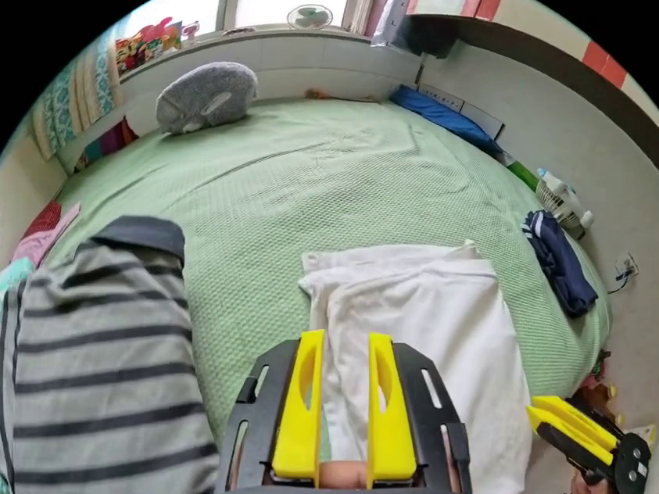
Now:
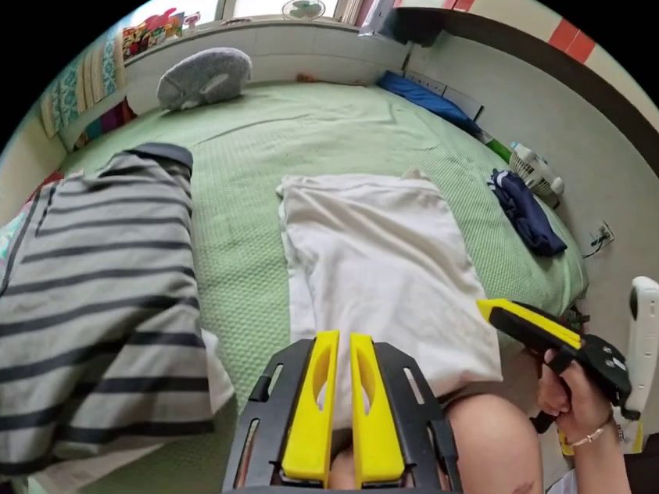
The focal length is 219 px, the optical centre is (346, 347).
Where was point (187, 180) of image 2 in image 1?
[178, 277]
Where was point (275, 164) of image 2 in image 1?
[290, 228]
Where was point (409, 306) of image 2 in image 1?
hidden
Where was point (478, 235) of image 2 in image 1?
[523, 314]
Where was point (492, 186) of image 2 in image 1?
[528, 234]
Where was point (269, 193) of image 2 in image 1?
[284, 279]
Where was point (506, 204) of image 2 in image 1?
[544, 259]
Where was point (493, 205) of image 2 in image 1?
[532, 262]
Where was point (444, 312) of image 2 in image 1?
[486, 434]
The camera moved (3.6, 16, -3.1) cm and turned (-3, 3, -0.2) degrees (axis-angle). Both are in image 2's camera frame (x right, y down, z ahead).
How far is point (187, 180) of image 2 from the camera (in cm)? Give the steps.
In image 1: (178, 277)
Lens distortion: too large to triangulate
Depth by eye ~ 22.0 cm
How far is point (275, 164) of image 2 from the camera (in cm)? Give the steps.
In image 1: (290, 228)
Lens distortion: too large to triangulate
Depth by eye ~ 34.4 cm
